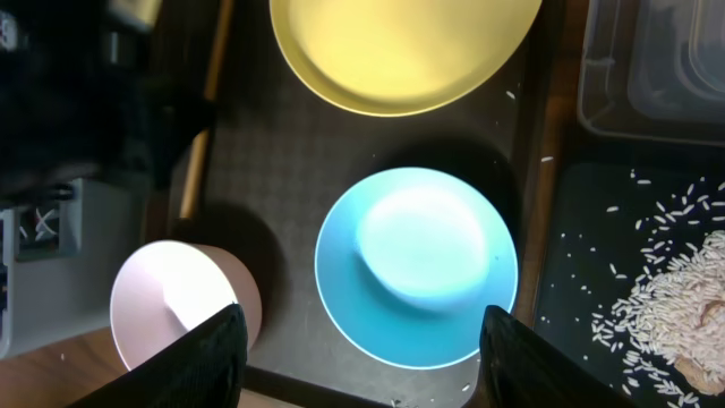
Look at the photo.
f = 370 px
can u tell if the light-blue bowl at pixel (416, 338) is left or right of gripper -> right
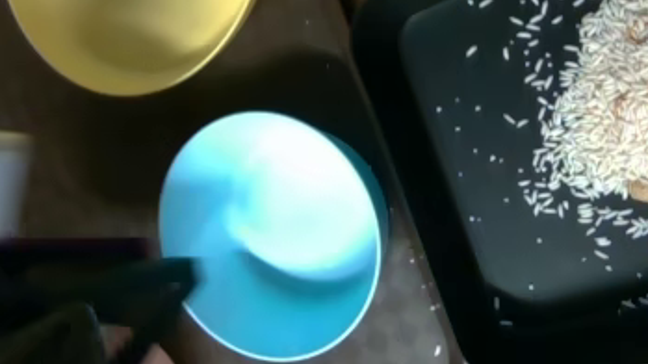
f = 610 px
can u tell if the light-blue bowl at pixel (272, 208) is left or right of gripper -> left
